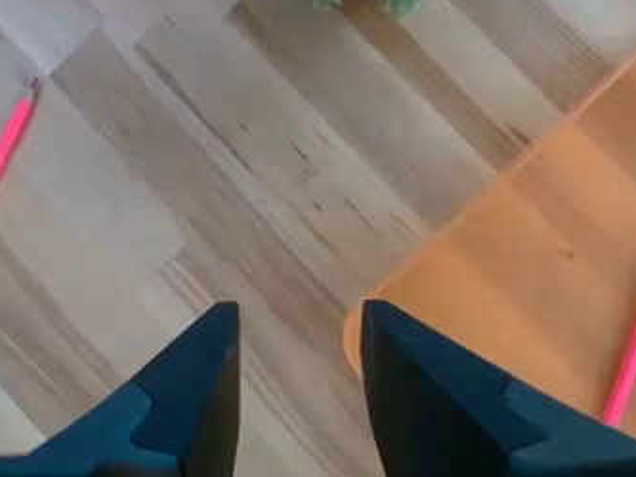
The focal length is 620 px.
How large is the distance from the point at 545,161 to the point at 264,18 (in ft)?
0.528

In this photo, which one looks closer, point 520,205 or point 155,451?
point 155,451

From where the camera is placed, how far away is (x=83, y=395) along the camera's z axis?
0.318 meters

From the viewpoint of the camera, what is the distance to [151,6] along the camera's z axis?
0.320m

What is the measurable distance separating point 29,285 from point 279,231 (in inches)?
5.42

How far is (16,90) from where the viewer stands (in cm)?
31.8

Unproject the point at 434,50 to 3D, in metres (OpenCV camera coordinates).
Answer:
(0.059, -0.097, 0.323)

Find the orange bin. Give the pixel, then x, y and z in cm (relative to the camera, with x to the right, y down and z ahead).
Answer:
(543, 239), at (11.1, 0.0, 32.3)

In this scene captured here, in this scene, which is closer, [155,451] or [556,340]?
[155,451]

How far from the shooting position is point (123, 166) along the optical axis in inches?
12.58

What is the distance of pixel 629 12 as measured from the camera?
0.324 m

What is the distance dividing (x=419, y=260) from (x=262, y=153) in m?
0.097

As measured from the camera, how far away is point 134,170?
1.048ft

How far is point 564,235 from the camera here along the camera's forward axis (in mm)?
323

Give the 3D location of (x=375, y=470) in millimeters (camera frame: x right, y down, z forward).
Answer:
(28, 118, 322)

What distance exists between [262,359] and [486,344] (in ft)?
0.370

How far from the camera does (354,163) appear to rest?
1.057 ft
